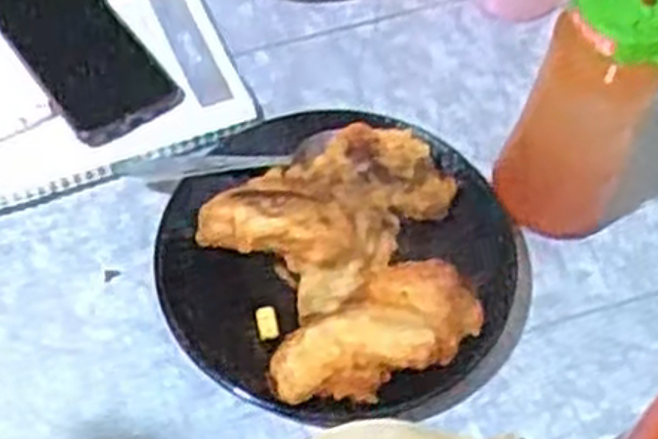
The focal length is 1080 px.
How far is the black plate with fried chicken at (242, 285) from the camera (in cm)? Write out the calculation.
Edge pixels: (151, 267), (529, 267)
Real size ≈ 23.4 cm
Size in pixels = 529 - 151 = 378 px
Depth = focal length × real size / size in pixels = 1080 × 23.4 / 378 = 66.9 cm
